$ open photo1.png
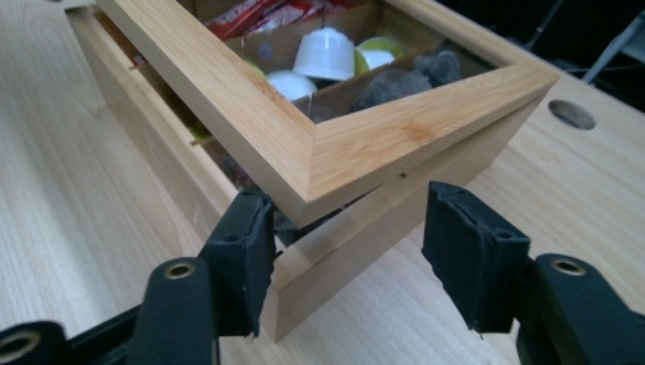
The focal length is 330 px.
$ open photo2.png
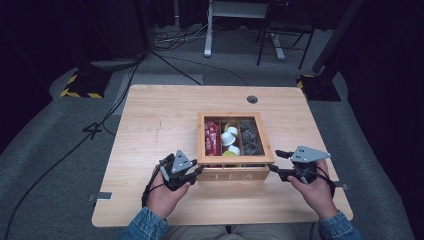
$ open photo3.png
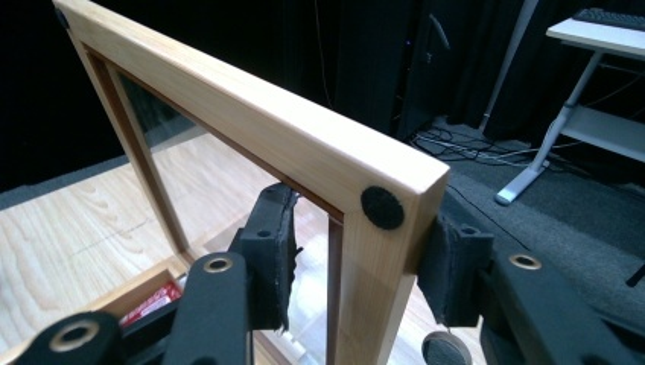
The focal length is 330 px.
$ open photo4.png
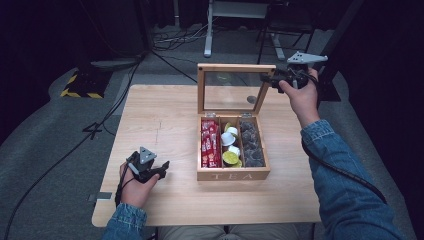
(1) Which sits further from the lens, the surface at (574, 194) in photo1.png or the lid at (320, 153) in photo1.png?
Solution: the surface at (574, 194) in photo1.png
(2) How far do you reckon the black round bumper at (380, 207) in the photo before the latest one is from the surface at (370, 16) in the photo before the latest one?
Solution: 1446 millimetres
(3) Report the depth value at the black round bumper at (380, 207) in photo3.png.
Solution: 72 millimetres
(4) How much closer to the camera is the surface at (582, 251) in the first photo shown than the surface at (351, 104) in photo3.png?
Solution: 1362 millimetres
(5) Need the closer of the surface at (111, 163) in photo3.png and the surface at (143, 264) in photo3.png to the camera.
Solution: the surface at (143, 264) in photo3.png
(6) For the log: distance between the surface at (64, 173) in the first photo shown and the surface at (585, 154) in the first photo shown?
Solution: 430 millimetres
